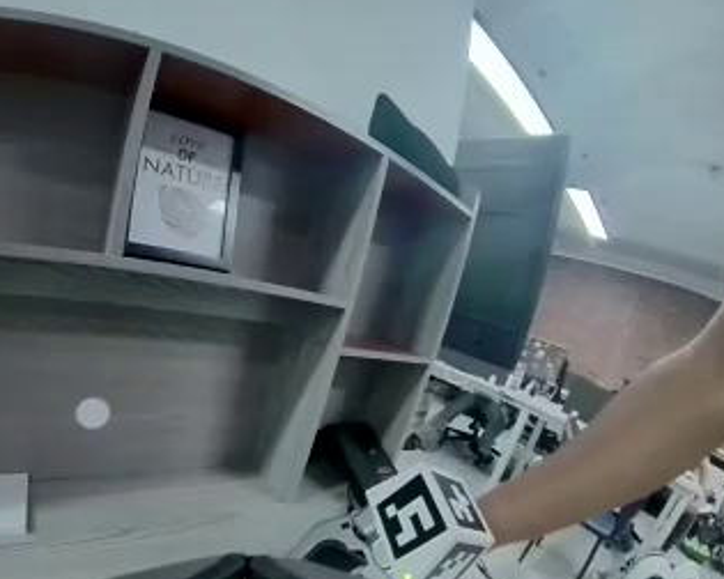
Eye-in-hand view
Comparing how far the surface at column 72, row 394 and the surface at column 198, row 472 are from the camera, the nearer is the surface at column 72, row 394.
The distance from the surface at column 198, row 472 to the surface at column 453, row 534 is 46.4 cm.
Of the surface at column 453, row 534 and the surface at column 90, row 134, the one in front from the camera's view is the surface at column 453, row 534.
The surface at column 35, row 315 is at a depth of 30.5 cm.
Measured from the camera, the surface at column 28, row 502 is 25.2 cm away.
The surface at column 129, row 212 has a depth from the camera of 35.1 cm.
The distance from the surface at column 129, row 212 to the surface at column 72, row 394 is 26.0 cm.
